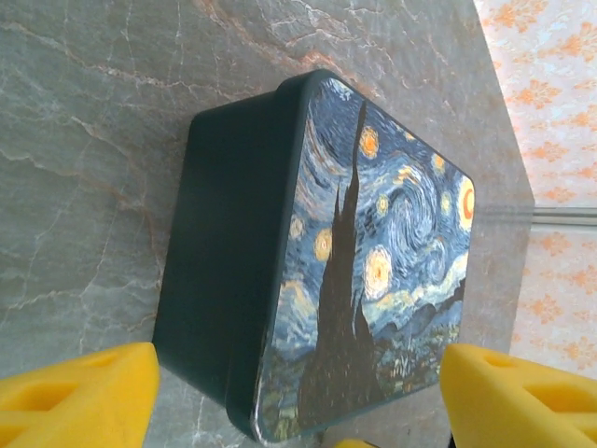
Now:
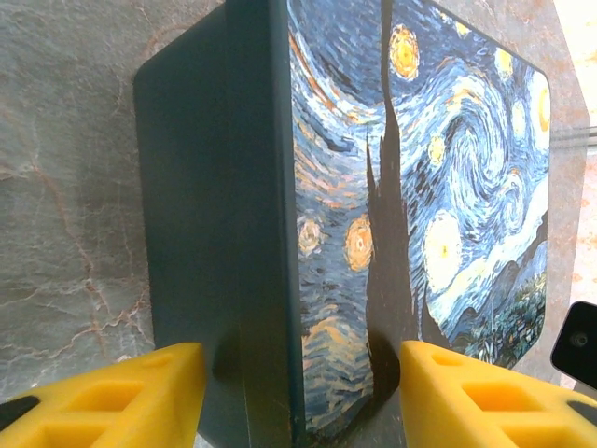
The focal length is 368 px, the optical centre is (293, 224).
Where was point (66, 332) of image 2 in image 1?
[139, 314]
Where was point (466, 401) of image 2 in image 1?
on the gripper
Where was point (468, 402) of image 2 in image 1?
on the gripper
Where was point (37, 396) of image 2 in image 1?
on the gripper
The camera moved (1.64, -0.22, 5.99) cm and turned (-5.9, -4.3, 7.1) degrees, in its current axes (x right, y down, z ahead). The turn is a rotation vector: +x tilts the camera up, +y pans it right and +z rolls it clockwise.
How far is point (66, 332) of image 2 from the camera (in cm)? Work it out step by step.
In image 1: (139, 314)
Lens distortion: small
Corrected for the turn = (139, 314) rotated by (5.9, 4.3, -7.1) degrees = (183, 289)
Shift in x = 183 - 66 = 117 px
Pixels from centre = 183 - 293 = -110 px
Depth = (focal length · move right - pixels from centre · move ahead) / shift = (368 · 1.64 - (-110) · 5.99) / 117 = (603.52 - (-658.9)) / 117 = 1262.42 / 117 = 10.8 cm
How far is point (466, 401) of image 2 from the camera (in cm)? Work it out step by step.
In image 1: it moves with the camera, so can't triangulate
Estimated depth ≈ 6.4 cm
